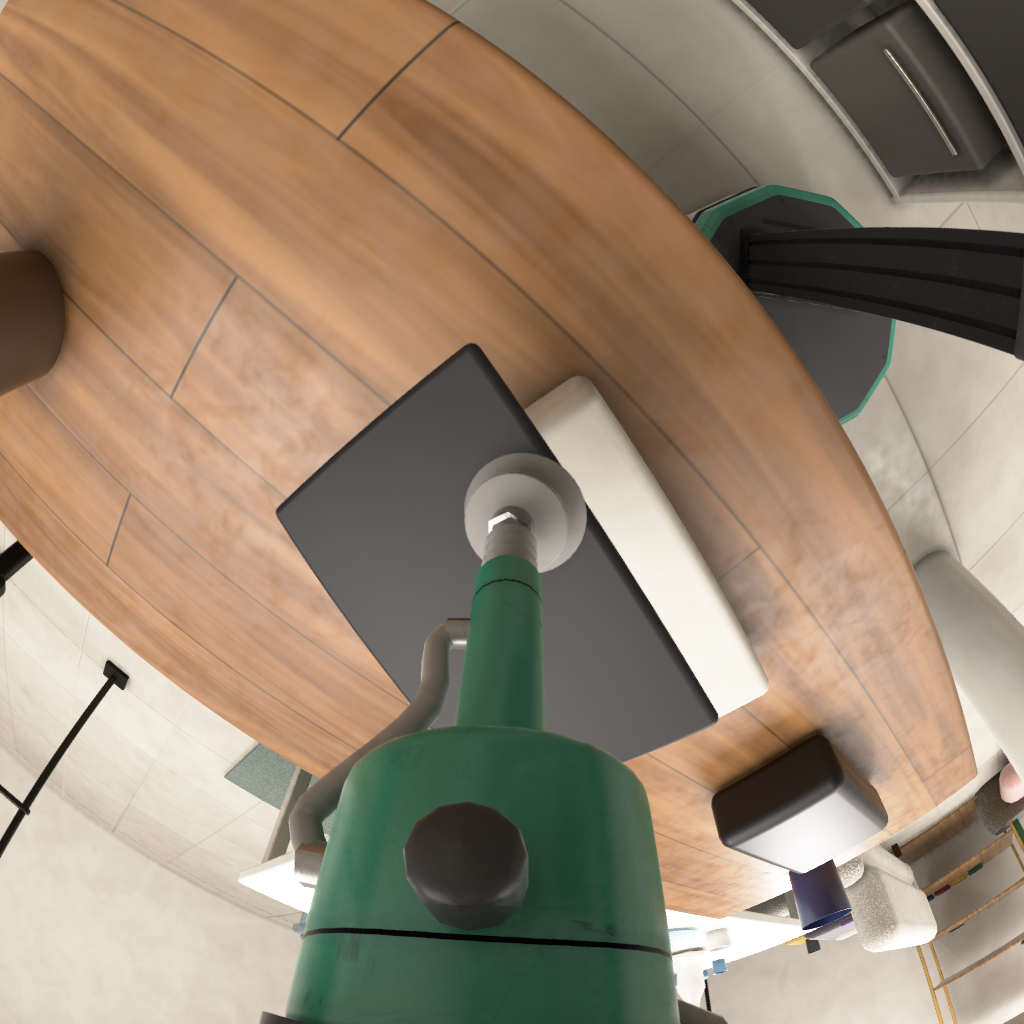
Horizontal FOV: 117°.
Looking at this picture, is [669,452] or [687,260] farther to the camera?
[669,452]

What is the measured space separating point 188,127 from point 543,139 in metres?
0.27

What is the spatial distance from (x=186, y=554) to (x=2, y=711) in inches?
180.96

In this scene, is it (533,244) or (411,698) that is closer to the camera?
(411,698)

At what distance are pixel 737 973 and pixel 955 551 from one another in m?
5.64

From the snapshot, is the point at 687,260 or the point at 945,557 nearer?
the point at 687,260

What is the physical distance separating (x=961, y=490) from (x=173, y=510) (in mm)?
2067

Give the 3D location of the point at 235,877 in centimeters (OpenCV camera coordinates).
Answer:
(-239.7, 316.9, 307.2)

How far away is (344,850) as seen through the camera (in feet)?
0.17

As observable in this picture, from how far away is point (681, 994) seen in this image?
1.25 meters

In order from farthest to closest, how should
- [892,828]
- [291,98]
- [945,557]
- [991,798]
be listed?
1. [991,798]
2. [945,557]
3. [892,828]
4. [291,98]

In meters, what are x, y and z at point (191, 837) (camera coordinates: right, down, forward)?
(-2.459, 2.497, 2.726)

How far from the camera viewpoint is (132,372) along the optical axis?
0.33m

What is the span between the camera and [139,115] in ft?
0.74

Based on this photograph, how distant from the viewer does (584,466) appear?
0.967 ft

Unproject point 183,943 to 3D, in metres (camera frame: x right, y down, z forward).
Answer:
(-3.220, 4.230, 2.841)

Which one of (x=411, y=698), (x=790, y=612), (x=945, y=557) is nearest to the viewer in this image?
(x=411, y=698)

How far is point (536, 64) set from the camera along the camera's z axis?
32.24 inches

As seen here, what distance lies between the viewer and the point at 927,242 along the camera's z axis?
1.117ft

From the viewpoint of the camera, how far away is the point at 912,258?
1.203ft

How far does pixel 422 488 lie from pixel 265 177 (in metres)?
0.27

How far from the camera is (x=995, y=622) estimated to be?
1.01 m

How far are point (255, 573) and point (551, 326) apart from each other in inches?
13.02
